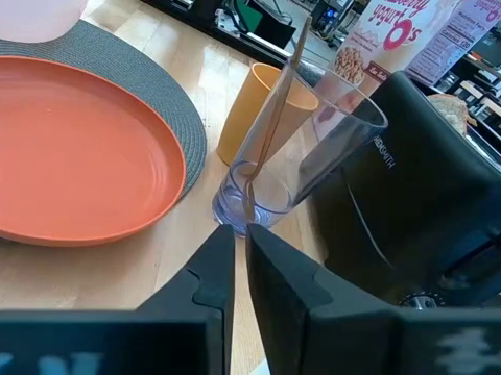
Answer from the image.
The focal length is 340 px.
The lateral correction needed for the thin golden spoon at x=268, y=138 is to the right.
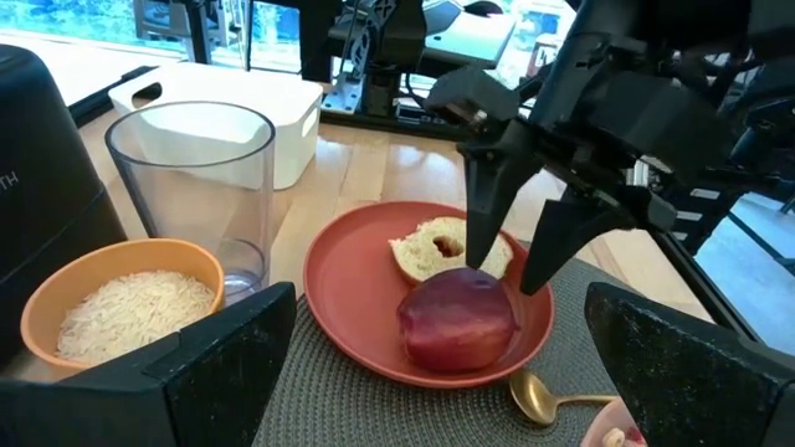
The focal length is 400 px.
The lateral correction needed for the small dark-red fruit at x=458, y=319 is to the right.
